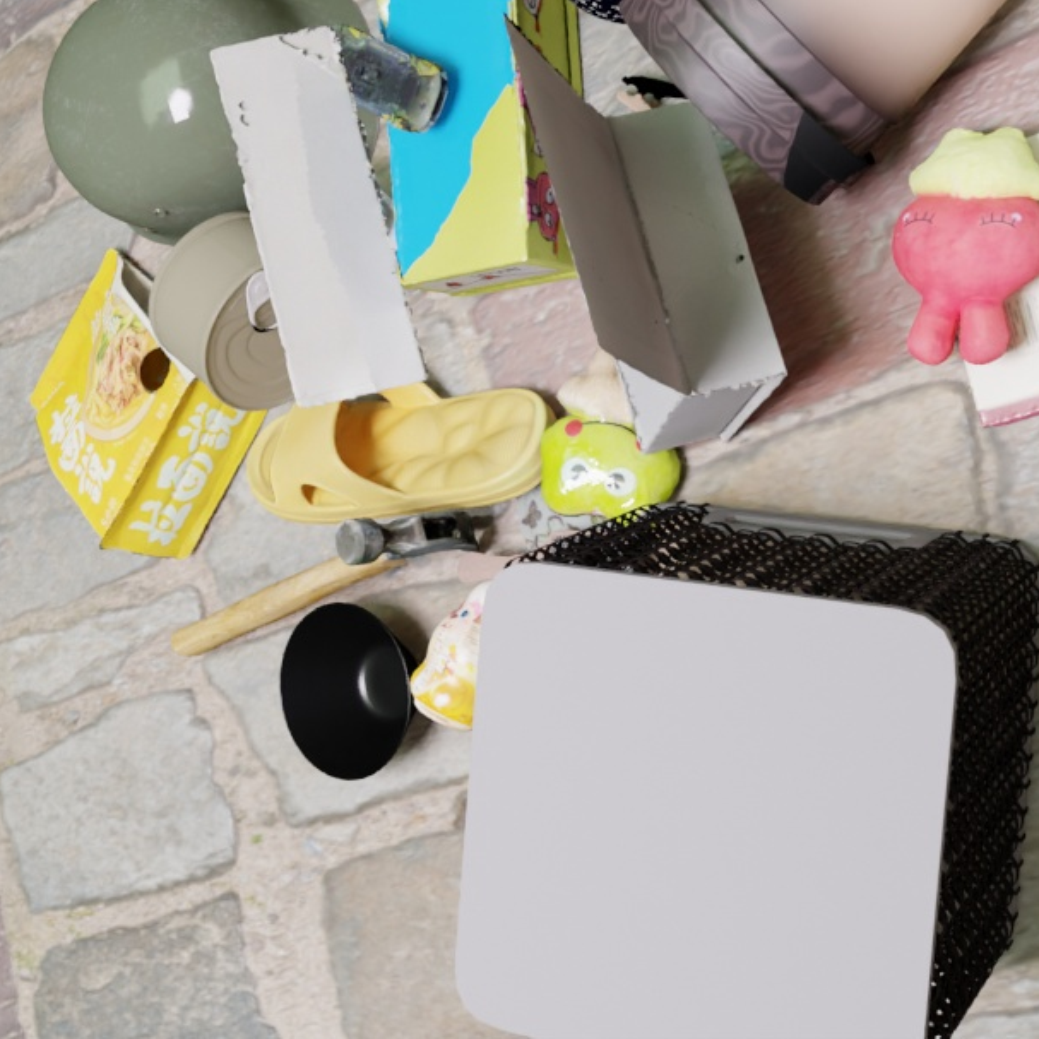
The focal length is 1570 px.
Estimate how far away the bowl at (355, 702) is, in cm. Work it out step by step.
Endpoints: (347, 602), (347, 780)
Physical size ≈ 12.6 cm
Size in pixels = 780 - 602 = 178 px
Distance = focal length * physical size / size in pixels = 1570 * 12.6 / 178 = 111.1 cm
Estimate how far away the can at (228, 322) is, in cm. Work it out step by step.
Endpoints: (207, 219), (264, 410)
Physical size ≈ 14.4 cm
Size in pixels = sqrt((264 - 207)^2 + (410 - 219)^2) = 199 px
Distance = focal length * physical size / size in pixels = 1570 * 14.4 / 199 = 113.6 cm
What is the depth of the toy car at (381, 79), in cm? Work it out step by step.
Endpoints: (330, 30), (448, 84)
Physical size ≈ 8.5 cm
Size in pixels = sqrt((448 - 330)^2 + (84 - 30)^2) = 130 px
Distance = focal length * physical size / size in pixels = 1570 * 8.5 / 130 = 102.7 cm
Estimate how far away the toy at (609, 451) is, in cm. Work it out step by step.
Endpoints: (611, 365), (611, 518)
Physical size ≈ 9.8 cm
Size in pixels = 518 - 365 = 153 px
Distance = focal length * physical size / size in pixels = 1570 * 9.8 / 153 = 100.6 cm
